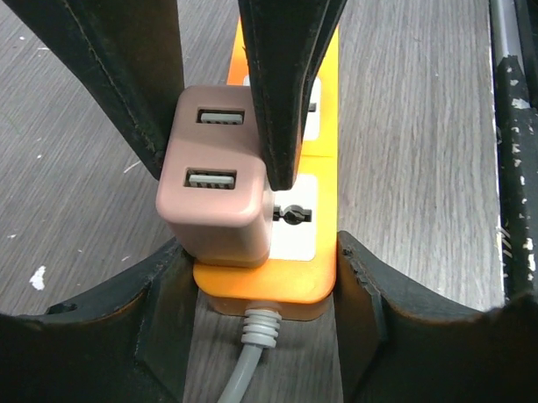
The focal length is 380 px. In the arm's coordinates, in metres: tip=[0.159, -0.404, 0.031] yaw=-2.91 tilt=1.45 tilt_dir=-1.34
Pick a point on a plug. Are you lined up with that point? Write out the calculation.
Plug: pixel (214, 194)
Going straight down, the gripper lands at: (263, 240)
Gap right in the picture ≈ -0.007 m
Gap up in the picture ≈ -0.018 m, ignoring height (the point only appears above the landing spot because of the viewpoint)
Picture right, in the arm's axes = (cos(yaw), sin(yaw)) = (cos(-2.91), sin(-2.91)) = (-0.973, -0.230)
Picture up, in the arm's axes = (-sin(yaw), cos(yaw)) = (0.230, -0.973)
Move = gap right × picture right + gap up × picture up = -0.007 × (-0.973, -0.230) + (-0.018) × (0.230, -0.973) = (0.003, 0.019) m
New position = tip + move = (0.159, -0.404) + (0.003, 0.019) = (0.162, -0.385) m
Length of the move = √(0.003² + 0.019²) = 0.019 m
Lined up (within 0.02 m)? 0.019 < 0.02, so yes
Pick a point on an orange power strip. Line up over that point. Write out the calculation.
Orange power strip: pixel (287, 286)
Going straight down, the gripper lands at: (263, 240)
Gap right in the picture ≈ 0.009 m
Gap up in the picture ≈ -0.026 m
Picture right, in the arm's axes = (cos(yaw), sin(yaw)) = (cos(-2.91), sin(-2.91)) = (-0.973, -0.230)
Picture up, in the arm's axes = (-sin(yaw), cos(yaw)) = (0.230, -0.973)
Move = gap right × picture right + gap up × picture up = 0.009 × (-0.973, -0.230) + (-0.026) × (0.230, -0.973) = (-0.015, 0.023) m
New position = tip + move = (0.159, -0.404) + (-0.015, 0.023) = (0.144, -0.381) m
Length of the move = √((-0.015)² + 0.023²) = 0.027 m
Lined up before the move (within 0.02 m)? 0.027 ≥ 0.02, so no
